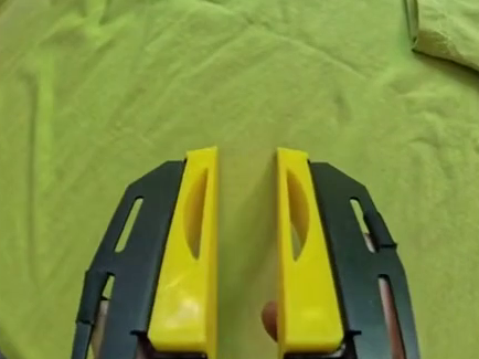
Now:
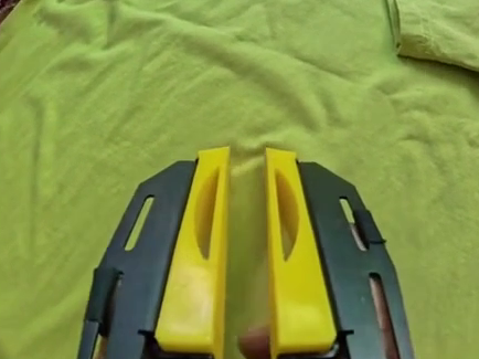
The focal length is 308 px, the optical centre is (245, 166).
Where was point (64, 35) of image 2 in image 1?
[58, 6]
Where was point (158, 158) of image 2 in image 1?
[162, 148]
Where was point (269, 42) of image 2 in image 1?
[281, 26]
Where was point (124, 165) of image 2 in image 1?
[127, 152]
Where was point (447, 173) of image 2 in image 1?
[452, 179]
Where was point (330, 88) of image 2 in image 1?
[343, 82]
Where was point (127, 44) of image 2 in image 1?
[128, 19]
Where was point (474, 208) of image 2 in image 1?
[474, 215]
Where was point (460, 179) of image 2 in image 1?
[464, 185]
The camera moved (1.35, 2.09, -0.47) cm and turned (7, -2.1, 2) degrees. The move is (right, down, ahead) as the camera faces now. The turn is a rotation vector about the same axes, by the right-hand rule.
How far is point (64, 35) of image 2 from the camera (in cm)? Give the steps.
Same point in image 1: (58, 6)
Lens distortion: too large to triangulate
Estimated depth ≈ 32.4 cm
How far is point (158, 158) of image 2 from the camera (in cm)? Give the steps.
Same point in image 1: (162, 148)
Lens distortion: small
Corrected for the turn = (162, 148) rotated by (-7, 2.1, -2) degrees = (174, 188)
Shift in y = 188 - 158 = 30 px
Pixels from centre = 188 - 166 = 22 px
Depth = (focal length * move down - pixels from centre * move ahead) / shift = (308 * 2.09 - 22 * (-0.47)) / 30 = (643.72 - (-10.34)) / 30 = 654.06 / 30 = 21.8 cm
